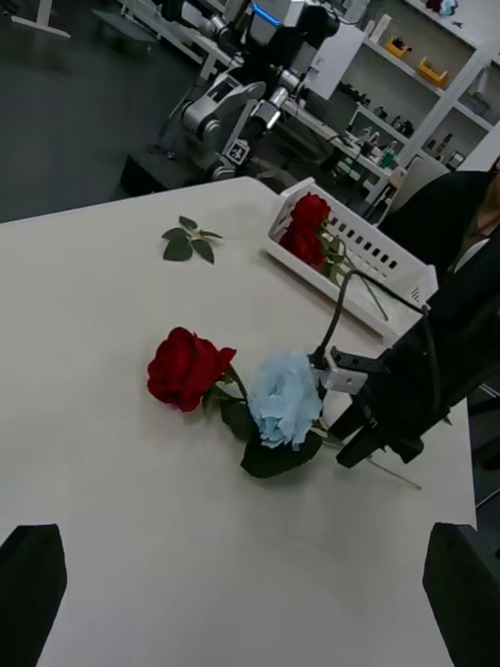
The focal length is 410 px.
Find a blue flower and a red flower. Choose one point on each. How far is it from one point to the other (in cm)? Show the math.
Blue flower: pixel (283, 399), depth ≈ 42.0 cm
Red flower: pixel (181, 369), depth ≈ 40.4 cm
Offset in the image plane ≈ 10.7 cm
Depth offset = 42.0 - 40.4 = 1.6 cm
Distance = √(offset in the image plane² + depth offset²) = √(10.7² + 1.6²) = 10.8 cm
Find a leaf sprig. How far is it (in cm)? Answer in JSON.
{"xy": [181, 244], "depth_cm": 67.0}
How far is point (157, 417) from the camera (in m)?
0.418
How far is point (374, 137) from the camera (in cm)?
292.9
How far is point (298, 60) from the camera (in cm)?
201.4
